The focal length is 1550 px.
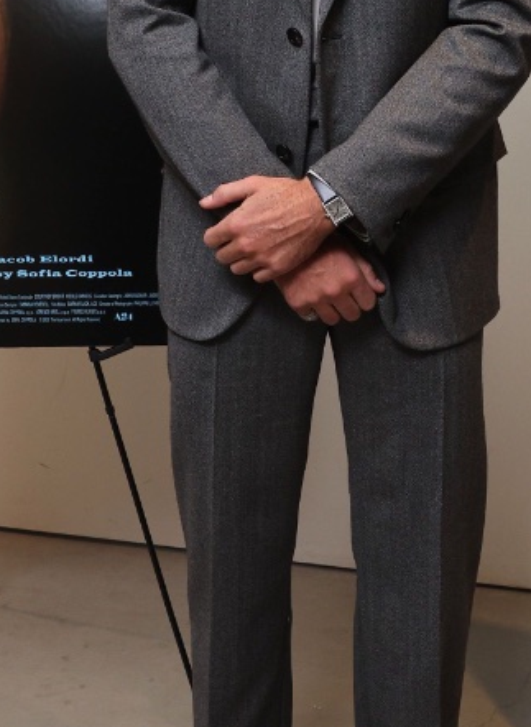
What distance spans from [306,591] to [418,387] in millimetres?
1352

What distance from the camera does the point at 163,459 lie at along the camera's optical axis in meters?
3.28

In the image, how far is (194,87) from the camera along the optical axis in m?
1.81

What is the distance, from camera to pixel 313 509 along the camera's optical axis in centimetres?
325

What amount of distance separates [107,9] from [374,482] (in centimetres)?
71

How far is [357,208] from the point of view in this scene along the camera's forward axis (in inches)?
69.1

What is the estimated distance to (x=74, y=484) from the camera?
3364mm

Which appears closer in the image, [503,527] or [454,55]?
[454,55]

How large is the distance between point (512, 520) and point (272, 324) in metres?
1.40

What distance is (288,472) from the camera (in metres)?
1.99

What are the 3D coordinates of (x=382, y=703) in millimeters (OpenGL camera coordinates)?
(152, -434, -2043)

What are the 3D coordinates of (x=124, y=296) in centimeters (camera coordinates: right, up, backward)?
(-22, 10, -237)

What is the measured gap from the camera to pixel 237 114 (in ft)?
5.95

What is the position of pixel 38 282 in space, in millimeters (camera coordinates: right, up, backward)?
(-341, 124, -2345)

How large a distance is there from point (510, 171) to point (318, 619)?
3.09ft

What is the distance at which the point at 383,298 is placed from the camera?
1.86m

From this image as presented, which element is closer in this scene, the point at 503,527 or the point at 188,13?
the point at 188,13

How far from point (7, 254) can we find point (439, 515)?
80 centimetres

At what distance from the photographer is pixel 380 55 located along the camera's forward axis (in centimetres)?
180

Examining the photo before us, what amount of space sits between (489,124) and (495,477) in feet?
4.57

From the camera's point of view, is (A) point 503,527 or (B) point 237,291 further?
(A) point 503,527
